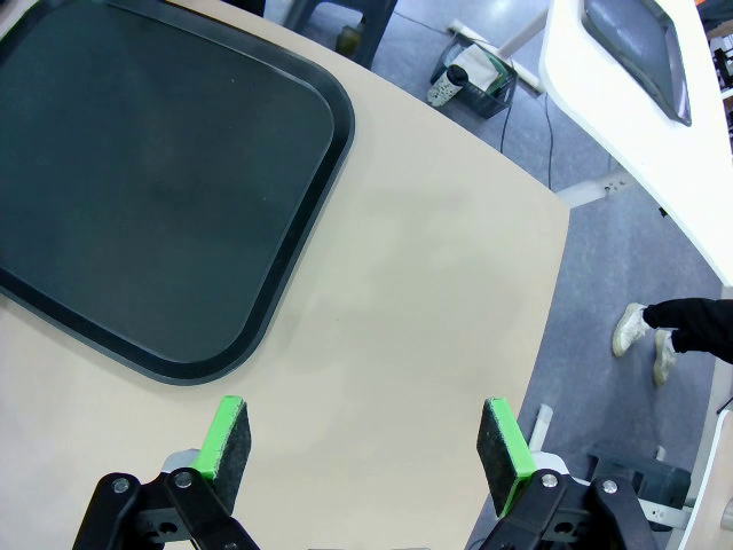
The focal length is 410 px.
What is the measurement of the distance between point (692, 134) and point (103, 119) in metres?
0.884

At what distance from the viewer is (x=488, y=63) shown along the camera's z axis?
4.599ft

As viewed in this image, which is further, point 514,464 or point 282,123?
point 282,123

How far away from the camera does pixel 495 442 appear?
116 millimetres

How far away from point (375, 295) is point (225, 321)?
114 mm

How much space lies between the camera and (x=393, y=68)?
1.366 meters

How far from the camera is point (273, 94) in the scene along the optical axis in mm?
300

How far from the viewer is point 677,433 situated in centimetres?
173.9

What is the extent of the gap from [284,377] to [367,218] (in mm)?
136

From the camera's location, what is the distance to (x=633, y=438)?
1.585 m

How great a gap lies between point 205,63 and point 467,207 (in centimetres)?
25.6

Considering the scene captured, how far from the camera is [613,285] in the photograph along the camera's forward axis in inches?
63.61

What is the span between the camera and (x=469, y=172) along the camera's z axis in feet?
1.179

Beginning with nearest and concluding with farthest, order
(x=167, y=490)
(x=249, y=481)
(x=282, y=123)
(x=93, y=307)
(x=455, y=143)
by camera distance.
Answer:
(x=167, y=490)
(x=93, y=307)
(x=249, y=481)
(x=282, y=123)
(x=455, y=143)

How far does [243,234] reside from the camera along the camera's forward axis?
282 millimetres

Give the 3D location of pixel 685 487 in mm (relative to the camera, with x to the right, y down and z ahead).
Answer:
(1371, 874, 1238)

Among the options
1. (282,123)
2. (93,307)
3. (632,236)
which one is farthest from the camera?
(632,236)

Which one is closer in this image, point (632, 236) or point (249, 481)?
point (249, 481)

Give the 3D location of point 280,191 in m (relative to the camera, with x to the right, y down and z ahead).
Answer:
(-0.065, -0.068, 0.295)

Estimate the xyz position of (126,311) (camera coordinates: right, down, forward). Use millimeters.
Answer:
(-164, 18, 248)

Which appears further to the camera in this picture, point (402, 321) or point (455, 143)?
point (455, 143)

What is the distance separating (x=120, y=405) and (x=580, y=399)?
1654 mm

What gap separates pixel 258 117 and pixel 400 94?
131 mm
